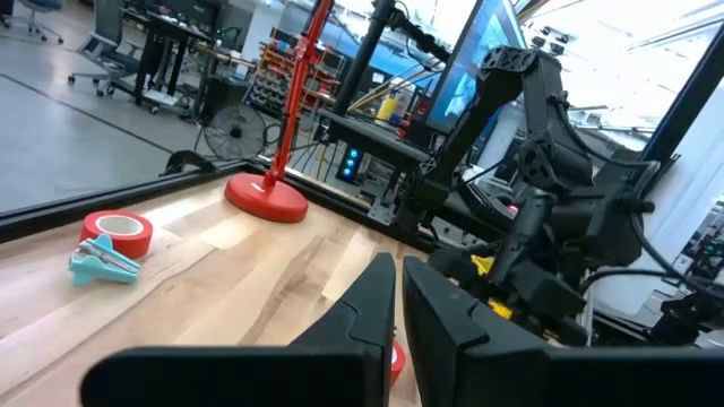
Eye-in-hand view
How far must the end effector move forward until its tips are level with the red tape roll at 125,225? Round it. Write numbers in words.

Ten inches

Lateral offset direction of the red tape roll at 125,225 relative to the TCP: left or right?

Left

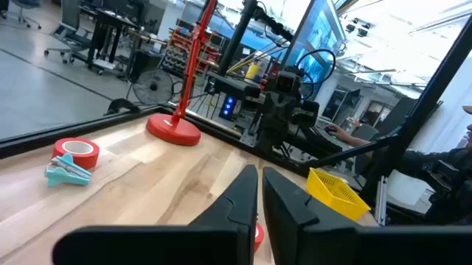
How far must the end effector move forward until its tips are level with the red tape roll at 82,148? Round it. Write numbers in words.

Ten inches

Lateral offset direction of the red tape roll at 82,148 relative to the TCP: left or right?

Left

